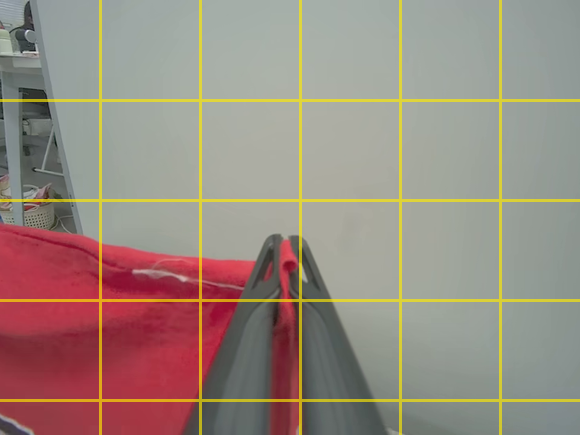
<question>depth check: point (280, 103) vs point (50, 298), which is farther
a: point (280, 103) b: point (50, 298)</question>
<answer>a</answer>
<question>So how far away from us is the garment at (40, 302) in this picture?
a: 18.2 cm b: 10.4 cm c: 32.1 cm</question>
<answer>a</answer>
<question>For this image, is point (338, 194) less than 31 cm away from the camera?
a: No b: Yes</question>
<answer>a</answer>
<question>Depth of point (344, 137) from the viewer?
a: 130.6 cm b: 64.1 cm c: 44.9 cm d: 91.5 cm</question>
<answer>c</answer>
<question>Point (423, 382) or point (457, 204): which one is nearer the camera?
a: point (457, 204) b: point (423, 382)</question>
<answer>a</answer>
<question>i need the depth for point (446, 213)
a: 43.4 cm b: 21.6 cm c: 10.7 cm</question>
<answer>a</answer>
